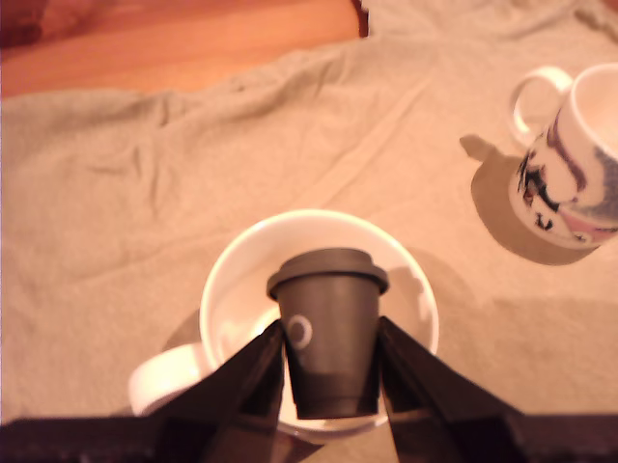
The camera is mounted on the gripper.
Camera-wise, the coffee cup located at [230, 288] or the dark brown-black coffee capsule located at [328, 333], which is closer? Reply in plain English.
Of the coffee cup located at [230, 288] and the dark brown-black coffee capsule located at [328, 333], the one in front from the camera's view is the dark brown-black coffee capsule.
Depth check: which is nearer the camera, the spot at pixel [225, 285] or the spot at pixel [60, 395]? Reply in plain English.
Looking at the spot at pixel [225, 285] and the spot at pixel [60, 395], what sits nearer the lens is the spot at pixel [225, 285].
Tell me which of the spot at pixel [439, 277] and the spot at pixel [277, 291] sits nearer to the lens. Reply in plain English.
Between the spot at pixel [439, 277] and the spot at pixel [277, 291], the one closer to the camera is the spot at pixel [277, 291].
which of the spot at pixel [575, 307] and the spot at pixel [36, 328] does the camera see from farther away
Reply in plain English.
Of the spot at pixel [575, 307] and the spot at pixel [36, 328], the one sitting further away is the spot at pixel [575, 307].
